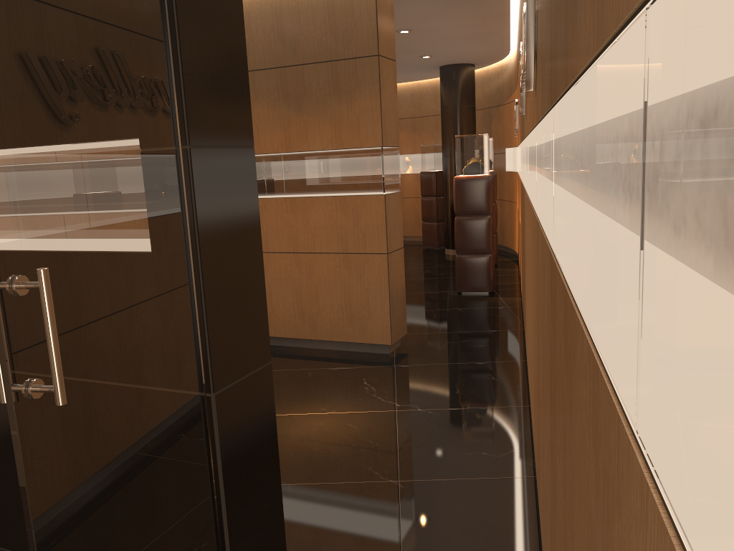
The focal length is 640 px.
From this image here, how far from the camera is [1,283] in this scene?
1.38 m

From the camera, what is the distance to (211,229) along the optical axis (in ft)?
7.40

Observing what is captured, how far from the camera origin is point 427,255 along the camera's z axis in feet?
38.1

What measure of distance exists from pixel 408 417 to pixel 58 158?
322cm

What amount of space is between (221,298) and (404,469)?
1807 mm

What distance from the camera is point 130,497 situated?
6.03ft

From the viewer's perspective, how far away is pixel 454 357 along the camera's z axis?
5.60 metres

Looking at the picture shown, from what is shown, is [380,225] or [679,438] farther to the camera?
[380,225]

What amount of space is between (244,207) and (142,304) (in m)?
0.67

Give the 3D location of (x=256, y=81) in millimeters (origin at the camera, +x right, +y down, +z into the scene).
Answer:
(-998, -1758, 5765)

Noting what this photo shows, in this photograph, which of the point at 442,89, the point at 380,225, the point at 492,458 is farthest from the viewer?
the point at 442,89

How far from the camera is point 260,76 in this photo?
574 centimetres

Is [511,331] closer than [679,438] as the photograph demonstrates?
No

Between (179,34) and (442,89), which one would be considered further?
(442,89)

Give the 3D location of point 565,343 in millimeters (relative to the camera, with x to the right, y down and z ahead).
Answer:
(432, 148, 1387)

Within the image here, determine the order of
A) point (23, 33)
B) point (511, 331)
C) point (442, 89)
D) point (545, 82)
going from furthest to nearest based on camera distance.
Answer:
point (442, 89) > point (511, 331) > point (545, 82) > point (23, 33)

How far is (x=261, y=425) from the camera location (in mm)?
2590

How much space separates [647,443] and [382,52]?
17.0 ft

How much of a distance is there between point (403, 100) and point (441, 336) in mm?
8238

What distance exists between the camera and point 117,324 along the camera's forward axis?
1.79 m

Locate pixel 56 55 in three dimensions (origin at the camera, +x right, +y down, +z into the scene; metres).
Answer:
(-0.76, -0.54, 1.56)

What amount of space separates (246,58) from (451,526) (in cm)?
228

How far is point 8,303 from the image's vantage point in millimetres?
1400
